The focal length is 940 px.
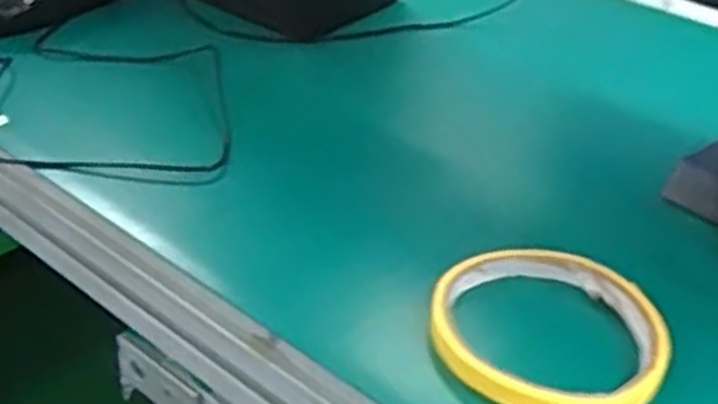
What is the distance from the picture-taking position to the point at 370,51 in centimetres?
61.0

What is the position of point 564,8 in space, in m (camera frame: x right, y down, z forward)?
(0.126, -0.121, 0.618)

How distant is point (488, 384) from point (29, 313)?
66.8 centimetres

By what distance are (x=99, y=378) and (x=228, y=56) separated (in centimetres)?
47.4

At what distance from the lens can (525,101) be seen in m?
0.609

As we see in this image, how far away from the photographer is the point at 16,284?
89.7 cm

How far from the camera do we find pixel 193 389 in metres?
0.621

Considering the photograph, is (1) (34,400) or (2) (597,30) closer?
(2) (597,30)

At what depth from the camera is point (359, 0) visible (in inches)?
28.50

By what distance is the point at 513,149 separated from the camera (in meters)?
0.598

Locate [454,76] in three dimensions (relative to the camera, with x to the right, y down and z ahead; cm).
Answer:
(5.9, -7.8, 61.0)

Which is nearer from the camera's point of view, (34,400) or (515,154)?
(515,154)

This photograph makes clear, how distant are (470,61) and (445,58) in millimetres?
16

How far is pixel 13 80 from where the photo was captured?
1.712 ft

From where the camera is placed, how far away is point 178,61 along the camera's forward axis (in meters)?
0.544

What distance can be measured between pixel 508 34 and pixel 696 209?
203mm

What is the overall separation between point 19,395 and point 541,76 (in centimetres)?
58.4

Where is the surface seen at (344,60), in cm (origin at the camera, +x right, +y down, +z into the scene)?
(-1.0, -8.9, 60.2)

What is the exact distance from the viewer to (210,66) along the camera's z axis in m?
0.532

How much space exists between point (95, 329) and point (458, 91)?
48.7 centimetres
